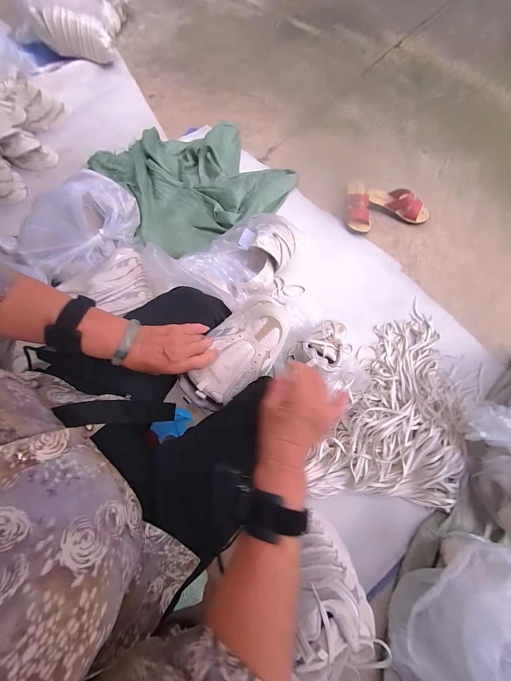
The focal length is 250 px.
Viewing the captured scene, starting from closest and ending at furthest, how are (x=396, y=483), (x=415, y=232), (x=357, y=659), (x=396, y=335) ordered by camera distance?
1. (x=357, y=659)
2. (x=396, y=483)
3. (x=396, y=335)
4. (x=415, y=232)

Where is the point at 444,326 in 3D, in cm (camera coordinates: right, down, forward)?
(60.3, -4.4, 78.8)

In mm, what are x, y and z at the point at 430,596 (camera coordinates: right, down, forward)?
(369, 541, 520)

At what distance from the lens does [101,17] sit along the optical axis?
121.9 cm

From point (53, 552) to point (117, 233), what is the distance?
872mm

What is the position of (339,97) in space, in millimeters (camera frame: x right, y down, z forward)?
(382, -1101, 1120)

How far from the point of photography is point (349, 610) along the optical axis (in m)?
0.379

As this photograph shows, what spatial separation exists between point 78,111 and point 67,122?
8.2 cm

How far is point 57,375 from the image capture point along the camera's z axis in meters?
0.335

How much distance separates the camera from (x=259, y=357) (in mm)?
411

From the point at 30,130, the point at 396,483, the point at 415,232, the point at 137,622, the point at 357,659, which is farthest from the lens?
the point at 30,130

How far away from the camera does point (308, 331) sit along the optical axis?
30.32 inches

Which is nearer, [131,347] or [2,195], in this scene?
[131,347]

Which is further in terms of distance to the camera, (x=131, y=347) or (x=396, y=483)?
(x=396, y=483)

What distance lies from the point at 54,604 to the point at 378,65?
1.898 m

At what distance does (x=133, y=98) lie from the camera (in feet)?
3.787

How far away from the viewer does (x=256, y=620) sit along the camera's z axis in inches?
7.36

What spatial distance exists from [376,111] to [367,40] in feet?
1.604

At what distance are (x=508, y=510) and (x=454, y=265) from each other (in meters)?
0.718

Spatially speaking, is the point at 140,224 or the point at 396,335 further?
the point at 140,224

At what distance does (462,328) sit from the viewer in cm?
79.5

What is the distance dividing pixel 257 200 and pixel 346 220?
1.080 feet

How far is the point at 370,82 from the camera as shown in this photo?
3.733 ft
